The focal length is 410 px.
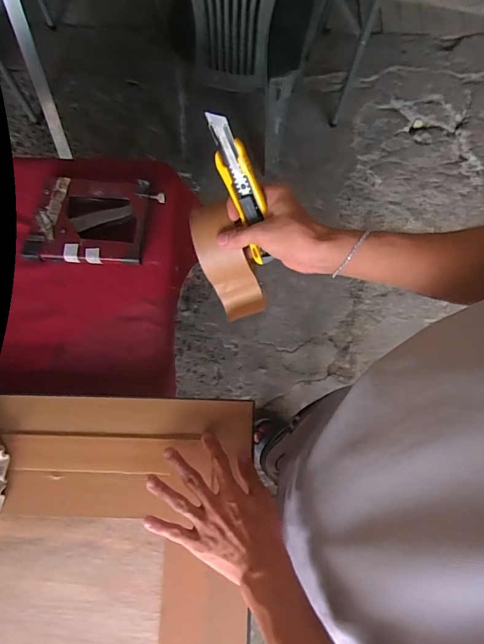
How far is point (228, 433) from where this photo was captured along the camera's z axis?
497 mm

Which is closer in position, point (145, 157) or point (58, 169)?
point (58, 169)

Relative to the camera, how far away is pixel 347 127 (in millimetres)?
1586

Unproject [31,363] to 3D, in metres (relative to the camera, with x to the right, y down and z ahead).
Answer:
(-0.283, 0.056, 0.546)

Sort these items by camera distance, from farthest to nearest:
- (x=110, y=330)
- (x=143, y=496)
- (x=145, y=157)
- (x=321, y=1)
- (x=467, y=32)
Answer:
(x=467, y=32), (x=145, y=157), (x=321, y=1), (x=110, y=330), (x=143, y=496)

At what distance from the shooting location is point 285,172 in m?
1.492

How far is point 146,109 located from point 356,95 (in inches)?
32.89

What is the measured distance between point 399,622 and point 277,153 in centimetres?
142.9

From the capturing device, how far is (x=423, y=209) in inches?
59.52

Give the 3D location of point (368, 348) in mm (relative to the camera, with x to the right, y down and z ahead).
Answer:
(418, 88, 1341)

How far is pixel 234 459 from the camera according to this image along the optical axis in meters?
0.480

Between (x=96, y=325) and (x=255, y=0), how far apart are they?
0.821 m

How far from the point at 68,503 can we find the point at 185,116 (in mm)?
1228

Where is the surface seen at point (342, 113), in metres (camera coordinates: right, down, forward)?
(0.397, -0.827, 1.603)

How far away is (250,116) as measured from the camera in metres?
1.311

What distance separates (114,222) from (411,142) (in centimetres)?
142.5

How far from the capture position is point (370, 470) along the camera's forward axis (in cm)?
30.9

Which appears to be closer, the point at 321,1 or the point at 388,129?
the point at 321,1

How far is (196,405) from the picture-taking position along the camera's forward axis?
50.7cm

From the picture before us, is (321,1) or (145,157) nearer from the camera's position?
(321,1)

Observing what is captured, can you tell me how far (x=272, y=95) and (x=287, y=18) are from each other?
0.243 meters

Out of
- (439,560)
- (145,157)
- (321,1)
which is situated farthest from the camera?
(145,157)

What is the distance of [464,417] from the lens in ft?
0.746
